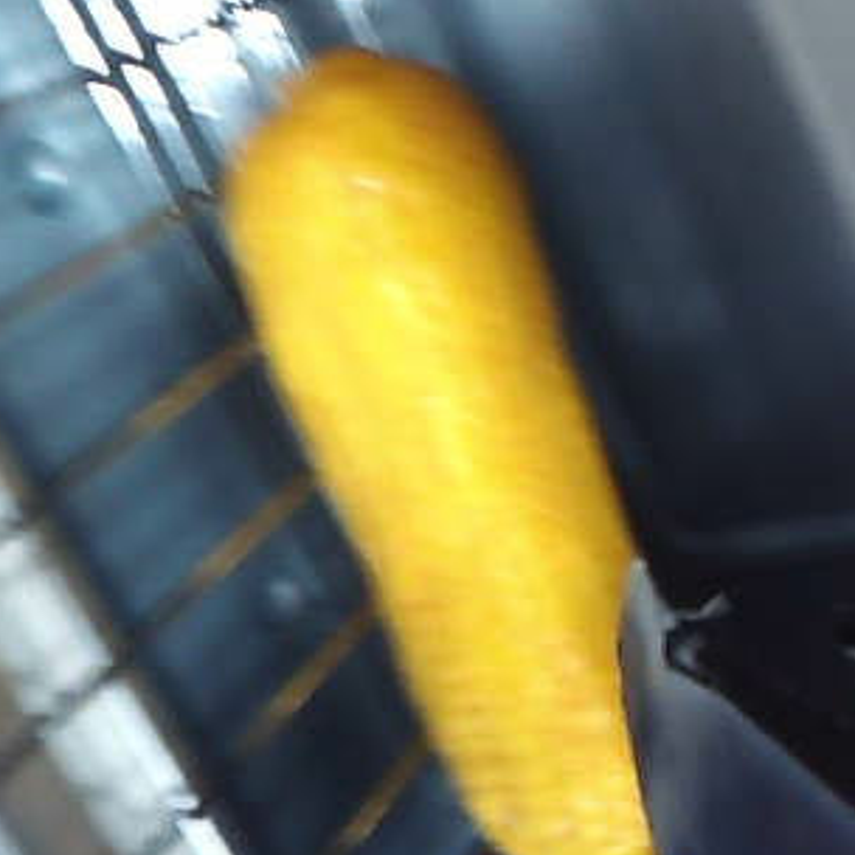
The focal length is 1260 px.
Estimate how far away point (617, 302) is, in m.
0.30
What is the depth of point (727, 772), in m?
0.11
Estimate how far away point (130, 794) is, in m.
0.23
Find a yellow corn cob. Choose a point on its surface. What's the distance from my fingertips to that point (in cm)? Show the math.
Where the fingertips would meet: pixel (313, 637), depth ~ 13.4 cm
Yellow corn cob: pixel (395, 282), depth ~ 18.0 cm
Forward = object depth - fingertip depth = 18.0 - 13.4 = 4.6 cm
Right of the fingertips ~ 1.2 cm
Down from the fingertips ~ -4.2 cm
Straight-line distance = sqrt(forward**2 + right**2 + down**2) = sqrt(4.6**2 + 1.2**2 + (-4.2)**2) = 6.3 cm
